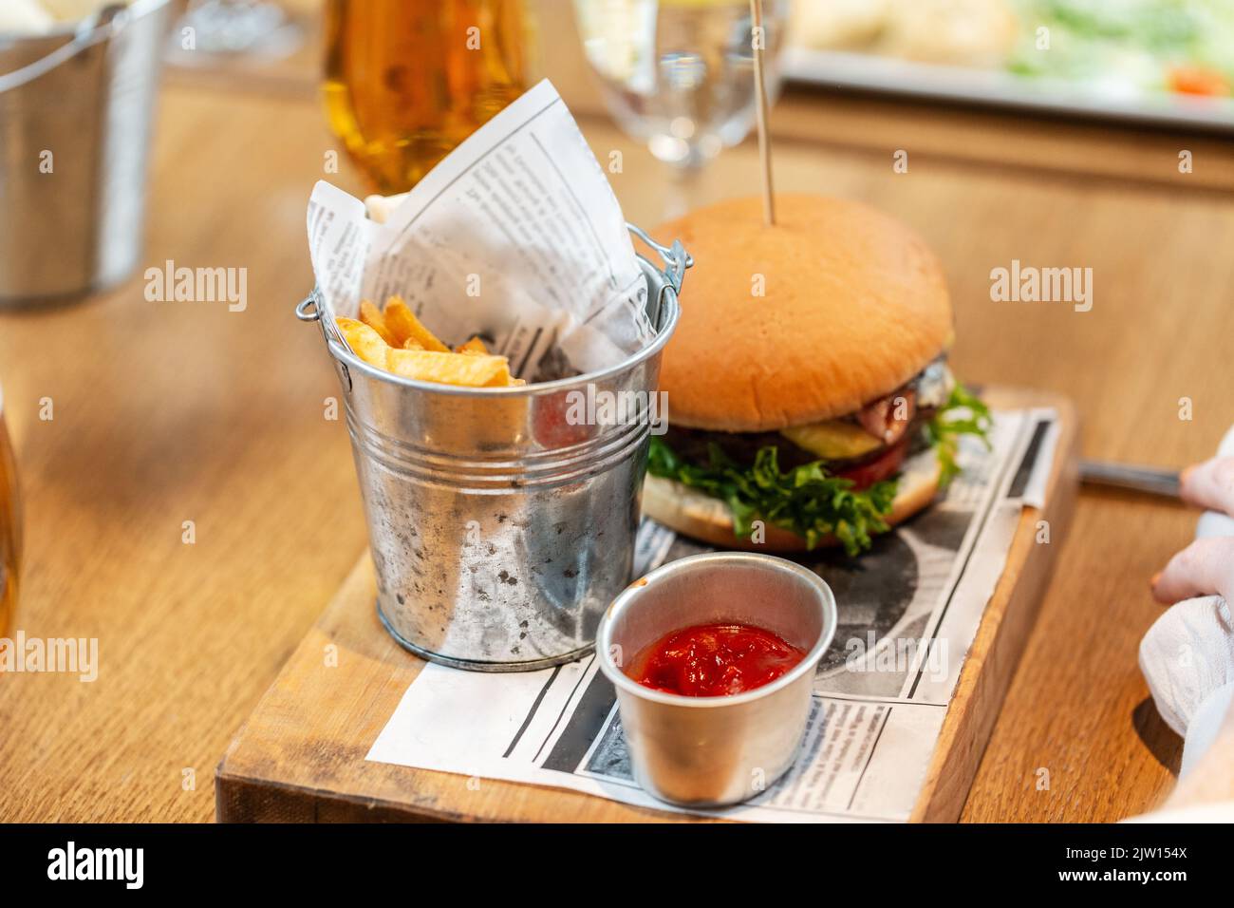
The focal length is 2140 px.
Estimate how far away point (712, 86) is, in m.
0.90
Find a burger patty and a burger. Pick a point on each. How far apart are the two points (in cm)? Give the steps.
Burger patty: pixel (867, 419), depth ~ 74.4 cm
Burger: pixel (806, 378), depth ~ 72.7 cm
Difference across the image ~ 2.6 cm
Depth difference = 74.4 - 72.7 = 1.7 cm
Distance = sqrt(difference across the image**2 + depth difference**2) = sqrt(2.6**2 + 1.7**2) = 3.1 cm
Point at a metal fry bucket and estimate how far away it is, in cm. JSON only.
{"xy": [500, 501], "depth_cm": 65.5}
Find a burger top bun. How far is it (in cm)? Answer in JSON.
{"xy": [802, 315], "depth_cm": 73.3}
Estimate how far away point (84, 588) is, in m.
0.78
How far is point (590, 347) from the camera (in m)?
0.70
